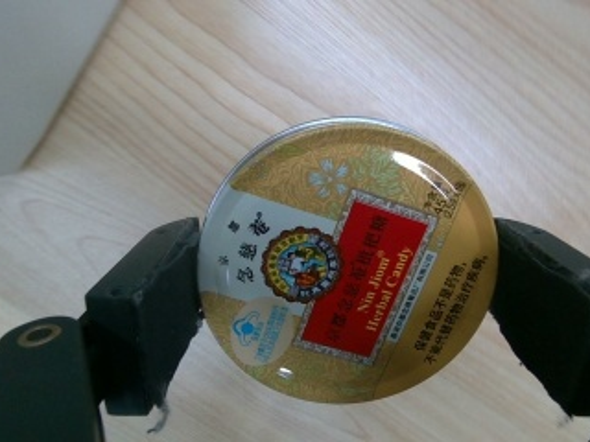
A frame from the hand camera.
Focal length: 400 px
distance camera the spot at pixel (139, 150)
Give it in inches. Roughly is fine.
7in
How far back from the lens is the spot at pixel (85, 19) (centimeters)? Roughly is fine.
17cm
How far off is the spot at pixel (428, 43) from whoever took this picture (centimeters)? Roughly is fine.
17cm
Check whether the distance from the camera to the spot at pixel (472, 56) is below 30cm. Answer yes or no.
yes
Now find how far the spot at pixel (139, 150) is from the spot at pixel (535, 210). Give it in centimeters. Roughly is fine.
19cm
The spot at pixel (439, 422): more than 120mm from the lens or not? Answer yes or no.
yes
